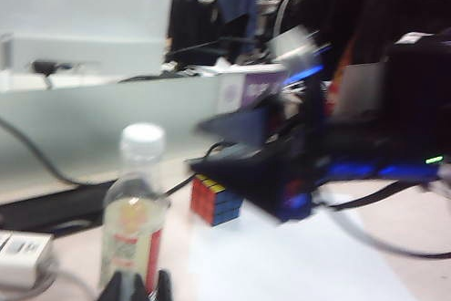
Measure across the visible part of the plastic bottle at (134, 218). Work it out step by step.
Actual size ≈ 15.1 cm
Endpoints: (127, 273), (147, 123)
Size in pixels = √((147 - 127)² + (273 - 123)²) = 151 px
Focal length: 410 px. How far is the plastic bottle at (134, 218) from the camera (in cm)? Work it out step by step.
Depth = focal length · actual size / size in pixels = 410 · 15.1 / 151 = 41.0 cm
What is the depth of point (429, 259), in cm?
58.8
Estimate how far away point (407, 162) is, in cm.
33.5
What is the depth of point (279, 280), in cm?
52.3
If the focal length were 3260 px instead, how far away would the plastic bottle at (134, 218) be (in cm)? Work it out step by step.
Depth = focal length · actual size / size in pixels = 3260 · 15.1 / 151 = 326.0 cm
